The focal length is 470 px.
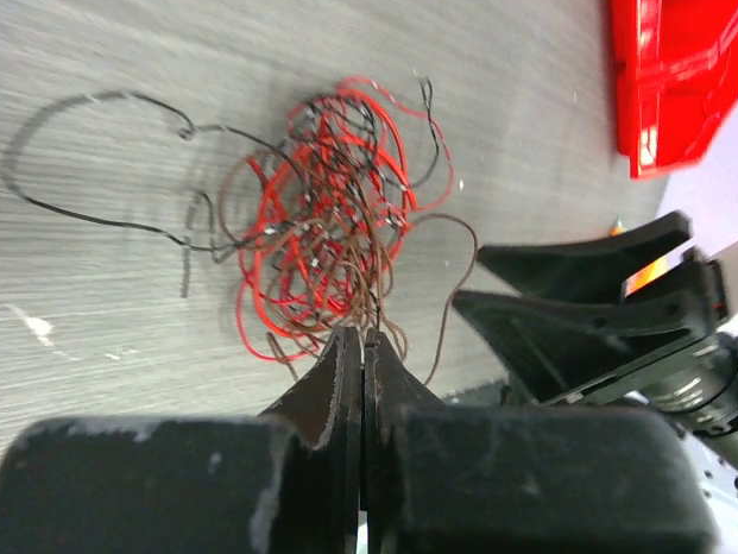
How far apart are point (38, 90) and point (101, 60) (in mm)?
25

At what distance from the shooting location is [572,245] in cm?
29.5

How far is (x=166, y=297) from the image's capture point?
0.22m

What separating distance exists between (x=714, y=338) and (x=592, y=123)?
333 millimetres

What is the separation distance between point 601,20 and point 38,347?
0.50 metres

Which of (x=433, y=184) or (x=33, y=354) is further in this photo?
(x=433, y=184)

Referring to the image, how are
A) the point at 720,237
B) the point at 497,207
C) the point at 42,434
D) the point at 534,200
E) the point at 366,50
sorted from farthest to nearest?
the point at 720,237, the point at 534,200, the point at 497,207, the point at 366,50, the point at 42,434

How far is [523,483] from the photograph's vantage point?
3.1cm

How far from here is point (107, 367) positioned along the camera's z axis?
213 mm

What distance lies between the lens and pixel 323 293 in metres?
0.26

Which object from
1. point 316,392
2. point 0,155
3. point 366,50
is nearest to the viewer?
point 316,392

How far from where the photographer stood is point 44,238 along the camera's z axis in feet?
0.60

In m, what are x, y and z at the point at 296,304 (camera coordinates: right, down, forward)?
(-0.041, 0.016, 0.267)

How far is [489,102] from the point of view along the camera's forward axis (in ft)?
1.14

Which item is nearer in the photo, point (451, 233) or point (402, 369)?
point (402, 369)

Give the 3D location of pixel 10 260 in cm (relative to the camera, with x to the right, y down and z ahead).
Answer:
(-13.7, -0.6, 17.6)

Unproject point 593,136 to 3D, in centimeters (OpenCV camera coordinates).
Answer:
(23.5, -14.7, 48.4)

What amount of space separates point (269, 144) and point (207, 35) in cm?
5.5

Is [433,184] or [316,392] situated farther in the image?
[433,184]

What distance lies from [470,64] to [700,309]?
212 millimetres

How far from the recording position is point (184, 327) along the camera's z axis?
0.23 meters

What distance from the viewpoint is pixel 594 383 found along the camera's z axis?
24.3cm

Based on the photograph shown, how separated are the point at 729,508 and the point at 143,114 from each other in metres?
0.55
